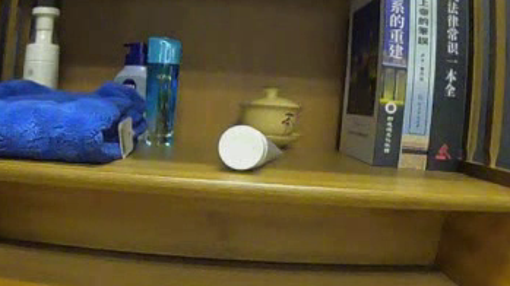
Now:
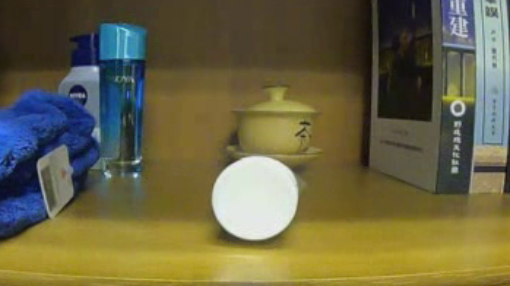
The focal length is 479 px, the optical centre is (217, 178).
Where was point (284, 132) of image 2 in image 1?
[274, 120]
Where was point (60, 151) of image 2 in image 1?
[128, 120]
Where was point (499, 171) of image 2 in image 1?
[421, 153]
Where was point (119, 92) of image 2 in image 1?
[159, 86]
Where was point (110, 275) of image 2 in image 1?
[166, 177]
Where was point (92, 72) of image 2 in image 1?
[141, 70]
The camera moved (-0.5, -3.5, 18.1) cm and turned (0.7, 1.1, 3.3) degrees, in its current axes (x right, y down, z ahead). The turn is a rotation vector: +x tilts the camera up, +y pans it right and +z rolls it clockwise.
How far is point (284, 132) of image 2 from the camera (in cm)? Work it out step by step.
Same point in image 1: (274, 120)
Lens distortion: too large to triangulate
Depth ≈ 42.9 cm
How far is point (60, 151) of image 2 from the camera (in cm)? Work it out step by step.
Same point in image 1: (128, 120)
Lens distortion: too large to triangulate
Depth ≈ 27.1 cm
